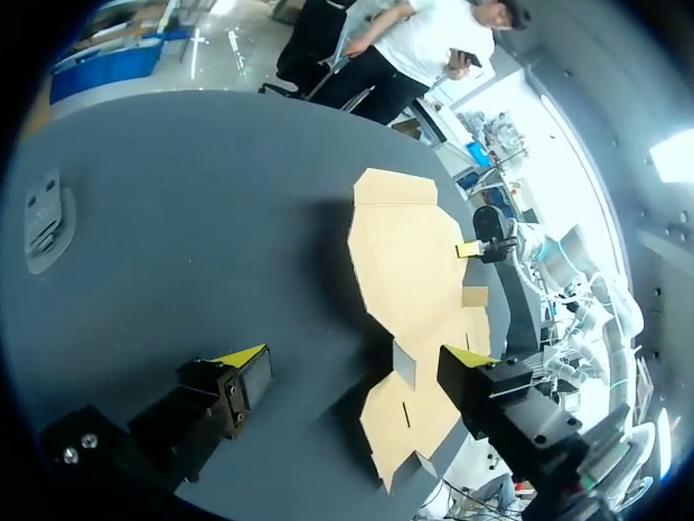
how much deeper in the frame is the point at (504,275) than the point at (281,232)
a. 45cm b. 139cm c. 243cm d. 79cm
d. 79cm
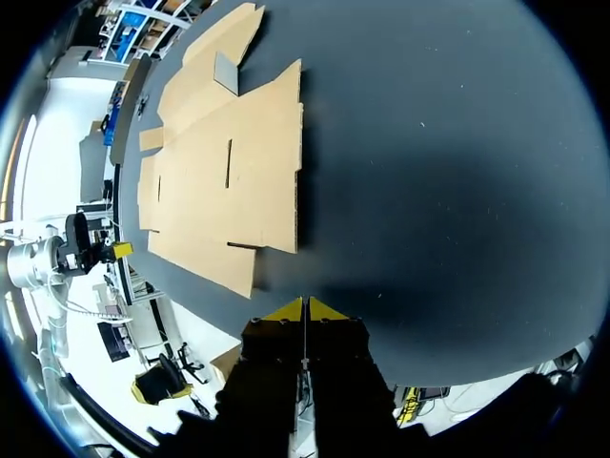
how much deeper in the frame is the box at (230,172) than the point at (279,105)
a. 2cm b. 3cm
b. 3cm
